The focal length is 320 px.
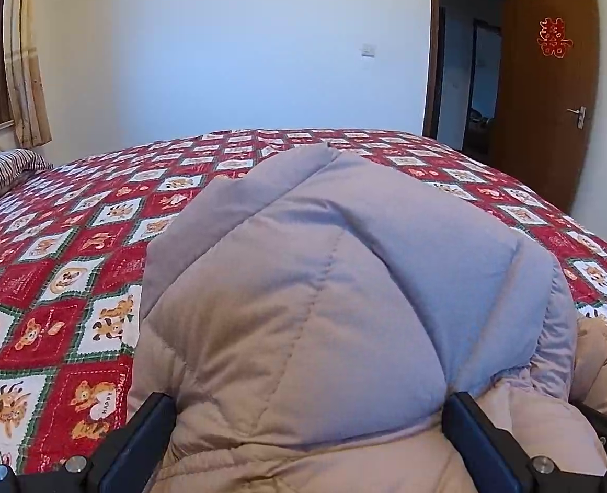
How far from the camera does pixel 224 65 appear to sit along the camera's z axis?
171.2 centimetres

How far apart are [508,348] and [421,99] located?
231.1 centimetres

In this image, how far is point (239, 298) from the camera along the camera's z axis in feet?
0.328

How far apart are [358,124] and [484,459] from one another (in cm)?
217.8

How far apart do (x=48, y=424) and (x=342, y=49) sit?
2189 mm

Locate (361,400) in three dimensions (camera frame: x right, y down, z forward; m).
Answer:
(0.017, 0.043, 0.083)

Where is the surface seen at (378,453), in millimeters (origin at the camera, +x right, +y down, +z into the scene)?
(21, 57, 74)

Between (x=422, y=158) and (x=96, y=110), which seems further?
(x=96, y=110)

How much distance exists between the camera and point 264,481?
0.067 meters

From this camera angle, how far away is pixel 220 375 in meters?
0.091

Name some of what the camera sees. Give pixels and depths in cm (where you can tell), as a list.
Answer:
- red patchwork bedspread (42, 282): 29.0 cm
- puffy beige quilted jacket (304, 387): 8.4 cm
- brown door (550, 88)

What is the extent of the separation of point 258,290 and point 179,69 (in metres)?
2.058

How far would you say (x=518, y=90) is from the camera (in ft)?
6.189

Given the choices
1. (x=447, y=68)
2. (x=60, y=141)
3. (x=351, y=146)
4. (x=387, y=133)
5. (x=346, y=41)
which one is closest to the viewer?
(x=351, y=146)

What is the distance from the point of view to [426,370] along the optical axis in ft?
0.300

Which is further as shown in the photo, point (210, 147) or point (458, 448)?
point (210, 147)

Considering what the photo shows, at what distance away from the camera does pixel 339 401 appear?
0.082 metres

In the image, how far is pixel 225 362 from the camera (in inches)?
3.65
